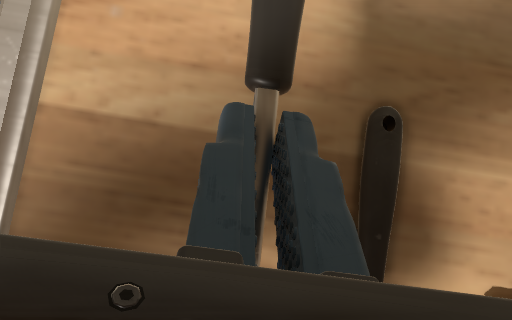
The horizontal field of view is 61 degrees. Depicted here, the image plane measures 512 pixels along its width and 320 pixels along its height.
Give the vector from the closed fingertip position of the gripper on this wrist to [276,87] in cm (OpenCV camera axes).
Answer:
(0.5, -1.6, 0.4)

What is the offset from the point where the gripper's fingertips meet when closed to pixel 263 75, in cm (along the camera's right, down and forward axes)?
(0.0, -2.1, 0.3)

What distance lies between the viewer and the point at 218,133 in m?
0.132

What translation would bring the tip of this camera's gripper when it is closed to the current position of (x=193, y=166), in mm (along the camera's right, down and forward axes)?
(-44, 14, 135)

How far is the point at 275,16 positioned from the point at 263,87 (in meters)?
0.028

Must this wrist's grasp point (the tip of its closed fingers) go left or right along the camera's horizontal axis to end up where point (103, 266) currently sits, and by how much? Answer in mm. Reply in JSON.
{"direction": "left", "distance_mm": 24}

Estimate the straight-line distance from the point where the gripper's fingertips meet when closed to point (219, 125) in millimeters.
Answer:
22

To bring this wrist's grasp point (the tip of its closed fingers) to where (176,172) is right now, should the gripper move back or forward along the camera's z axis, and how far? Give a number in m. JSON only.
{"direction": "forward", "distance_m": 0.134}

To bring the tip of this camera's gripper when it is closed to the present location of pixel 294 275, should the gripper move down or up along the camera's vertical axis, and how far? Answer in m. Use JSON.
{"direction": "down", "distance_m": 0.028}

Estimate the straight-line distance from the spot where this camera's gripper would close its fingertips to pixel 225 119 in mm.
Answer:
22

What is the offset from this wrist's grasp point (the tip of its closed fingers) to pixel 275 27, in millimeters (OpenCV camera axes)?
(5, -40, 8)

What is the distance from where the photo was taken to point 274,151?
15.0 cm

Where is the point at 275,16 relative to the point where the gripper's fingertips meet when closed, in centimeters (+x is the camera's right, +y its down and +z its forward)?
(0.5, -4.4, 0.9)

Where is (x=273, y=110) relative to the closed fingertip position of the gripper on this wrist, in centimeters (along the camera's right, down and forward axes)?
(0.4, -0.8, 0.3)

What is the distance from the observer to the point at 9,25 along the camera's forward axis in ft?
0.937

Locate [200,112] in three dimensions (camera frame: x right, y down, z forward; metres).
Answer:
(-0.038, -0.032, 0.293)

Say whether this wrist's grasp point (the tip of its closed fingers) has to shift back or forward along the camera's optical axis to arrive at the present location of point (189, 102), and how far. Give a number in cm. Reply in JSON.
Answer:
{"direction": "forward", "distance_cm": 14.0}

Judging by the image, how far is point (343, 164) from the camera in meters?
0.297
